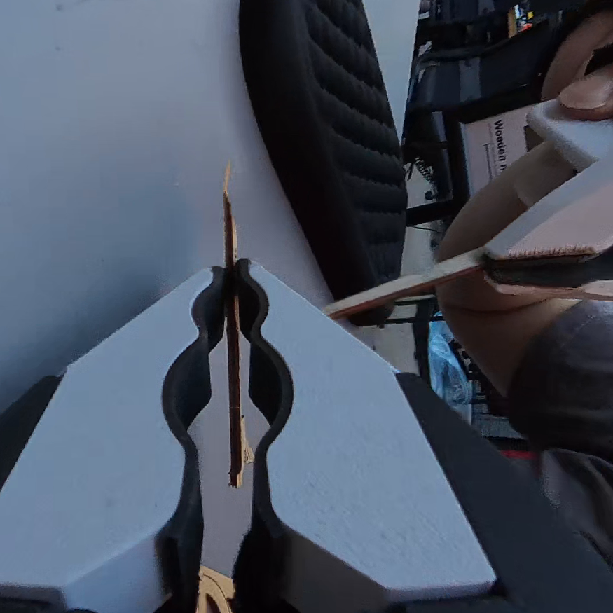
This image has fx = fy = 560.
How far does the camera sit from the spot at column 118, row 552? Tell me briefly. The camera is separated from the spot at column 118, row 552 by 64 mm.
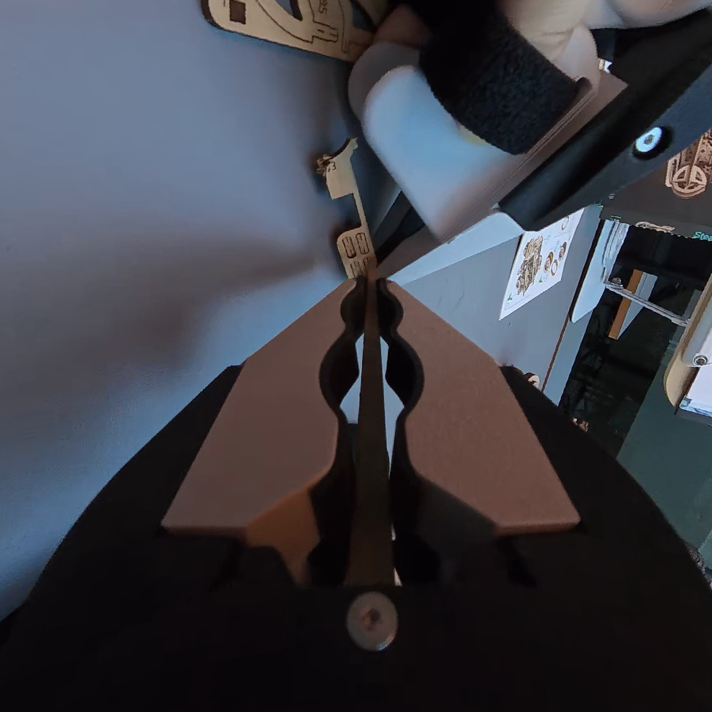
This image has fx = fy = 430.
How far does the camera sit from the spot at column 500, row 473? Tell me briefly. The camera is separated from the spot at column 500, row 473 by 73 mm.
